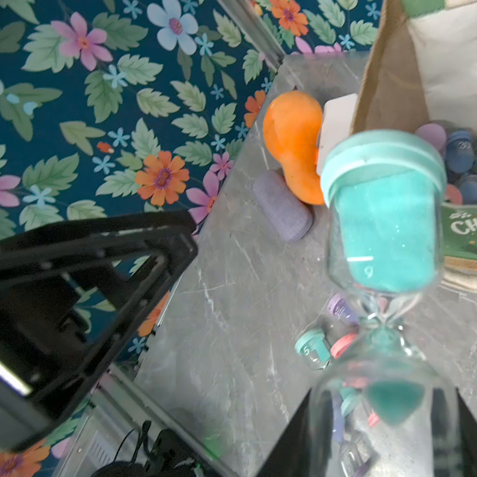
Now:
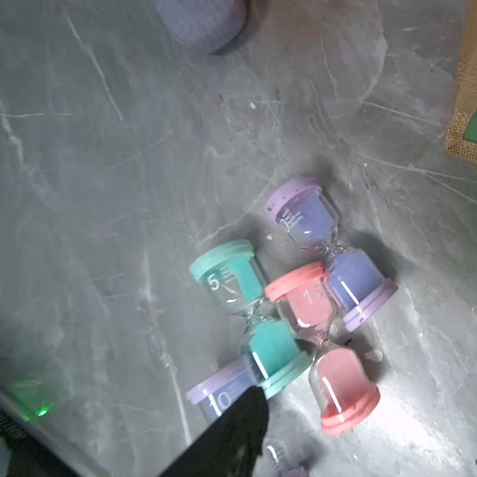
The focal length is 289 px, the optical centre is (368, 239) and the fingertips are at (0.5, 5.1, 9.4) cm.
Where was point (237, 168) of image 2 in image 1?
[313, 292]
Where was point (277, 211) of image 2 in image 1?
[333, 308]
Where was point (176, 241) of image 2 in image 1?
[286, 337]
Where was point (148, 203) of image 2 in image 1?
[271, 319]
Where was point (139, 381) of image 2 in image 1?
[269, 425]
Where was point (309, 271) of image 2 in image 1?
[351, 337]
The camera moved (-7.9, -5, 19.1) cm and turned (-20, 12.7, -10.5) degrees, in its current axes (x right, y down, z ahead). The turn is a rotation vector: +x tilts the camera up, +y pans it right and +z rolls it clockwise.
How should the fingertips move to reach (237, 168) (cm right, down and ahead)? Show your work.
Same point in image 1: (313, 292)
Lens distortion: small
Corrected for the turn = (313, 292) rotated by (20, -12.7, 10.5) degrees = (242, 172)
Shift in x = 242 - 237 = 5 px, too small to triangulate
Estimated depth ≈ 24.3 cm
Right of the camera ≈ -11.0 cm
Down from the camera ≈ -5.5 cm
Offset = (right, down, depth) - fingertips = (-11.0, -5.5, 24.3) - (0.5, 5.1, 9.4) = (-11.5, -10.6, 14.9) cm
Between the fingers? no
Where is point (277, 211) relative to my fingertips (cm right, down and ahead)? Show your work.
Same point in image 1: (333, 308)
Lens distortion: small, but non-square pixels can throw off triangulation
Estimated depth ≈ 19.3 cm
Right of the camera ≈ -6.1 cm
Down from the camera ≈ -1.7 cm
Offset = (right, down, depth) - fingertips = (-6.1, -1.7, 19.3) - (0.5, 5.1, 9.4) = (-6.6, -6.8, 9.9) cm
Between the fingers? no
